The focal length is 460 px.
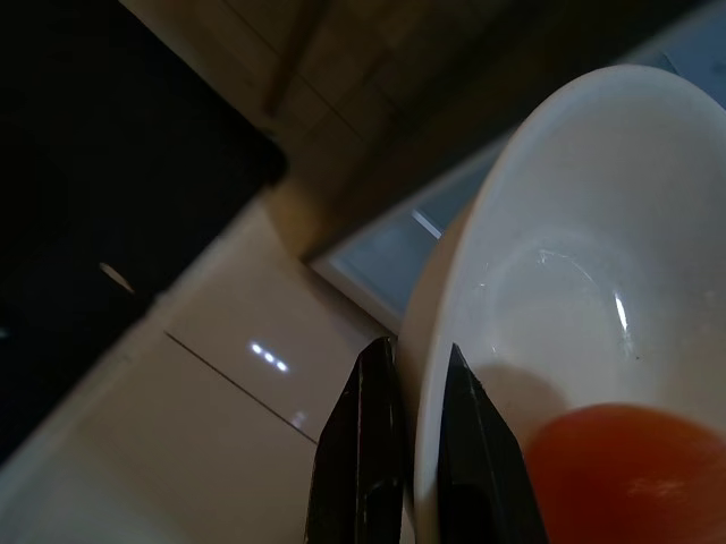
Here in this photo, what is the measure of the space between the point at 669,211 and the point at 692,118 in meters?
0.038

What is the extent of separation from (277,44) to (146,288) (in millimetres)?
576

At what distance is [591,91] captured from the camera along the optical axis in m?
0.091

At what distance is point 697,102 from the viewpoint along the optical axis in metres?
0.109

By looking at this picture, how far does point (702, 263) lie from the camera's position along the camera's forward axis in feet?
0.496

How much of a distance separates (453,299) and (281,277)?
0.754m

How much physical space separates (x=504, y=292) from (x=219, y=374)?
657 millimetres

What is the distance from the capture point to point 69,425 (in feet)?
1.943

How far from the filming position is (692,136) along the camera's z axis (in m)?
0.118

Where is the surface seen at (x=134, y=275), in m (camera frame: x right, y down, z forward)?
(-0.342, 0.014, 0.686)

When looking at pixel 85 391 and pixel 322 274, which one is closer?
pixel 85 391

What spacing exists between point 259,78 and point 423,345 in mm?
936

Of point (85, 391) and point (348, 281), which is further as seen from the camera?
point (348, 281)

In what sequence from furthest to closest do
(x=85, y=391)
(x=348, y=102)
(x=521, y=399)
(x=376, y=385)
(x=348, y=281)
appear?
(x=348, y=102) → (x=348, y=281) → (x=85, y=391) → (x=521, y=399) → (x=376, y=385)

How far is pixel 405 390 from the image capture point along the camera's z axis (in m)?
0.080

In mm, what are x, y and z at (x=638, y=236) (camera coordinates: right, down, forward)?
(90, -10, 149)

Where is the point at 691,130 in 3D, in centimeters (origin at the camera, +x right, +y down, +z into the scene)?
(8.4, -3.5, 11.7)

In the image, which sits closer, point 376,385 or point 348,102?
point 376,385

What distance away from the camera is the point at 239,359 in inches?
28.95

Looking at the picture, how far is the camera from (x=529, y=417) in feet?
0.456

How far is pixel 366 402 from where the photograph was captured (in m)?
0.077

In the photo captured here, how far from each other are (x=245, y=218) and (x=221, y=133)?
16.6cm

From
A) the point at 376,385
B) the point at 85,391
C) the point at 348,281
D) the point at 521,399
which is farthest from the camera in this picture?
the point at 348,281
